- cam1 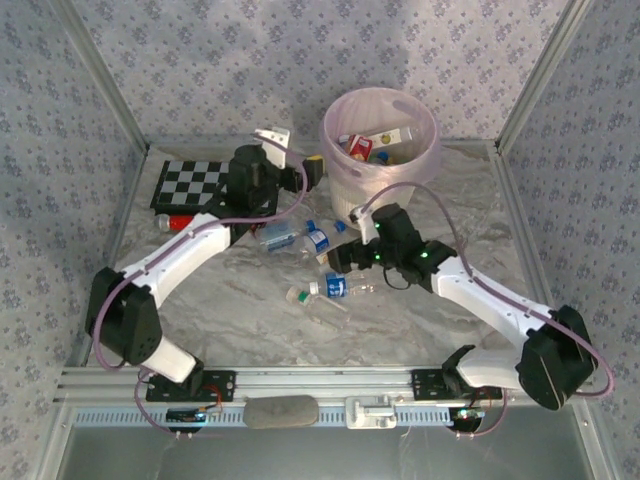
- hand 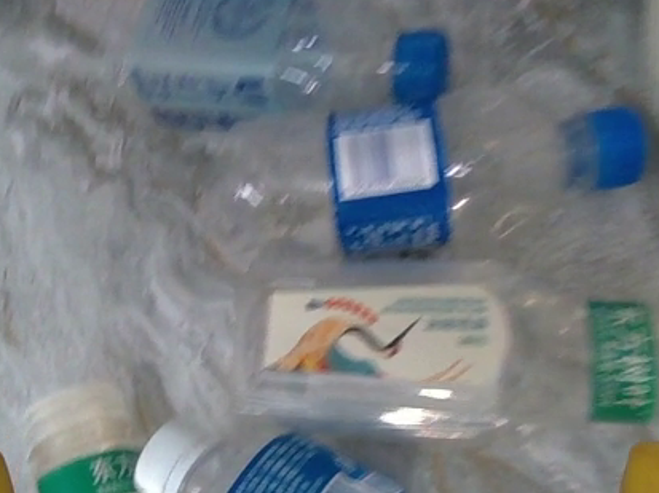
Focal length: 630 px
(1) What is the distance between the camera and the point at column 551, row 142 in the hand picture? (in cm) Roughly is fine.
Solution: 23
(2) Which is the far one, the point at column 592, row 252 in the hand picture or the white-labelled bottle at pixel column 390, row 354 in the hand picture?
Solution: point at column 592, row 252 in the hand picture
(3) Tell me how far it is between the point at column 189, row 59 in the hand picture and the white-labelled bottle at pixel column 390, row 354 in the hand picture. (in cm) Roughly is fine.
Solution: 16
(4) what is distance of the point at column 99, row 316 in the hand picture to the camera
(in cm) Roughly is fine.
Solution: 30
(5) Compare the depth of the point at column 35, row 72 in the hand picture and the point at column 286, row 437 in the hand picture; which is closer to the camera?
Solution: point at column 286, row 437 in the hand picture
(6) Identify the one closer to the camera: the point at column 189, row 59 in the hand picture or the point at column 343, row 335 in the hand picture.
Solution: point at column 343, row 335 in the hand picture
